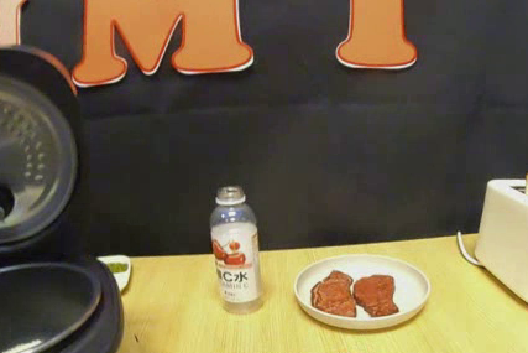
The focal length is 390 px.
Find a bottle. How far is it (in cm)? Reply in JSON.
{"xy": [234, 223], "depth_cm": 52.2}
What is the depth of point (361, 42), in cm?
69.6
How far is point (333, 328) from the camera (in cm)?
51.2
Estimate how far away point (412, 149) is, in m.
0.785
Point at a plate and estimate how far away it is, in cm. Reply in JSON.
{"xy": [360, 266], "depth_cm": 67.2}
